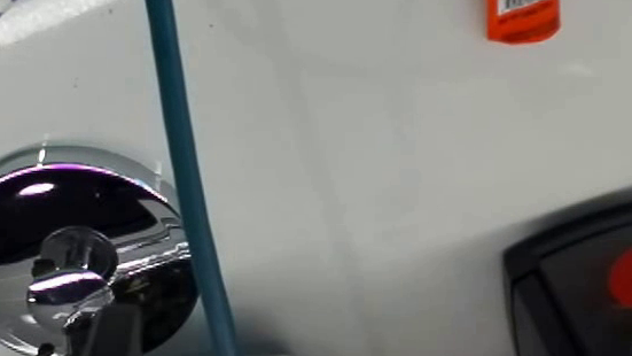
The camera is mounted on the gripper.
<question>What distance separates point column 142, row 314 from the camera in m? A rough figure will do. Reply in plain English.</question>
<answer>I'd estimate 0.43 metres.</answer>
<question>What distance separates point column 532, row 147 from the camera in m? A rough figure will do. Reply in plain English.</question>
<answer>I'd estimate 0.42 metres.</answer>
<question>What distance separates point column 243, row 237 from the camera in m? A rough figure will do. Reply in plain English.</question>
<answer>I'd estimate 0.43 metres.</answer>
